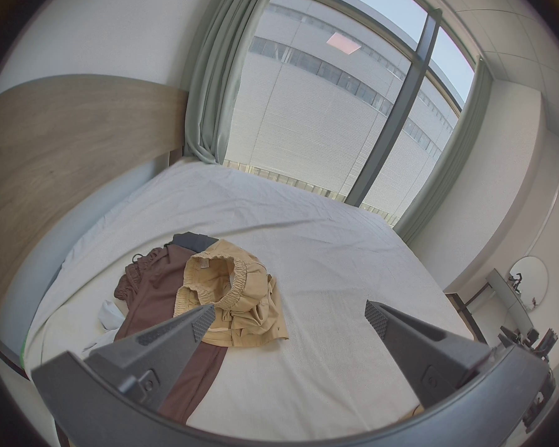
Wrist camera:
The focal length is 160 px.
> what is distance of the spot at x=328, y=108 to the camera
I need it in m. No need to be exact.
1.13 meters
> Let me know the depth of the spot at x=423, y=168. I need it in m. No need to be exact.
1.36 meters
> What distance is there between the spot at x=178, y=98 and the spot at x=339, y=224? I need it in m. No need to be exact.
1.30 meters
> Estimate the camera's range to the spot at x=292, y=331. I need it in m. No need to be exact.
0.38 meters
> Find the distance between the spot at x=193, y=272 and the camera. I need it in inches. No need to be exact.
15 inches
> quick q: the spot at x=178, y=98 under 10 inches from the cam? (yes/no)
no
